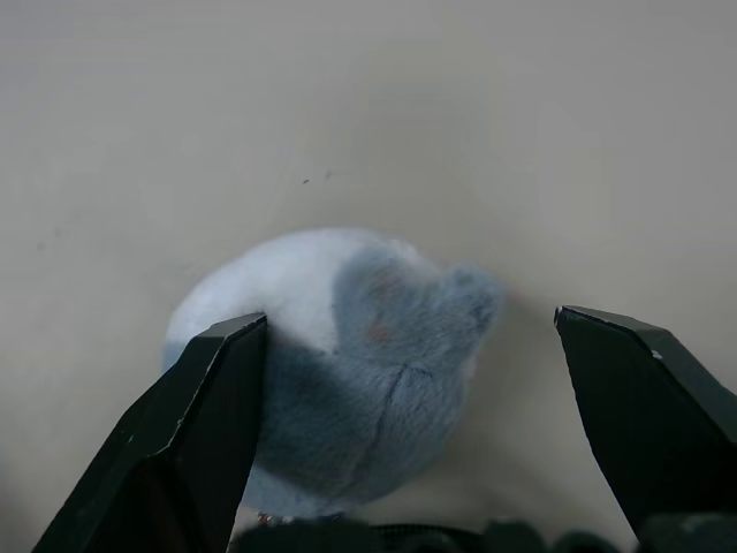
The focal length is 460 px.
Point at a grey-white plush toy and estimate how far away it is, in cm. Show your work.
Pixel: (344, 403)
Edge pixels: (262, 511), (366, 230)
Size in pixels = sqrt((366 - 262)^2 + (511 - 230)^2) = 300 px
Real size ≈ 6.2 cm
Depth = focal length * real size / size in pixels = 460 * 6.2 / 300 = 9.5 cm
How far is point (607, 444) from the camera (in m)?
0.08
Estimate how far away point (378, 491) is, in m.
0.09
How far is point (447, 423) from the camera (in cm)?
9.3
